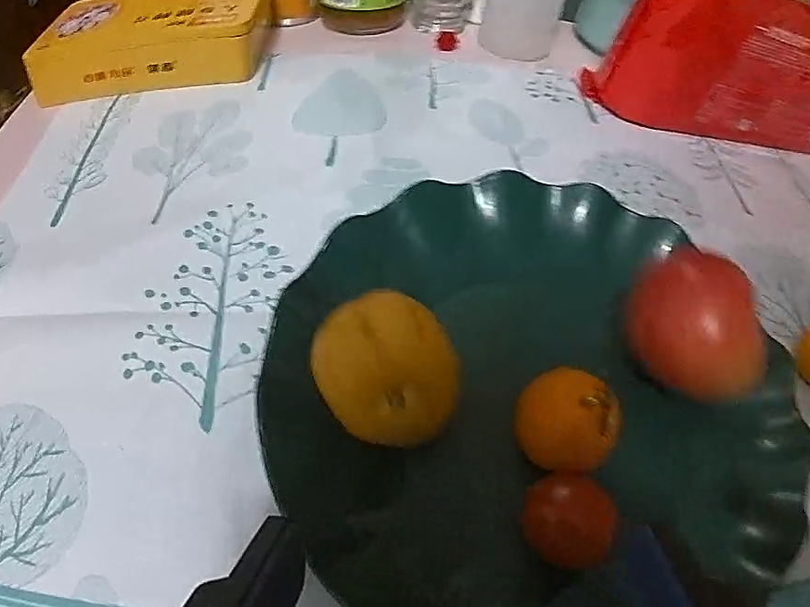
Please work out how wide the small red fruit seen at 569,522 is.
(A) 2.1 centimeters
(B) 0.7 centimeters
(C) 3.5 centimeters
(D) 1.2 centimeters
C
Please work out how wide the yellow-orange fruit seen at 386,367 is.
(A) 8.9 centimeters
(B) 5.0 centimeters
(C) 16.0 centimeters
B
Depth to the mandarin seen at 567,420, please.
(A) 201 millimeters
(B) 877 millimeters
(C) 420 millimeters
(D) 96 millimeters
A
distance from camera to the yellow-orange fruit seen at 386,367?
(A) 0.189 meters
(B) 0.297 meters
A
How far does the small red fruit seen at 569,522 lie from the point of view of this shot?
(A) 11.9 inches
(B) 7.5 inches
B
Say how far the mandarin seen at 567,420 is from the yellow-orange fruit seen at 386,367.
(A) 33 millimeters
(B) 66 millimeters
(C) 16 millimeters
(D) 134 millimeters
B
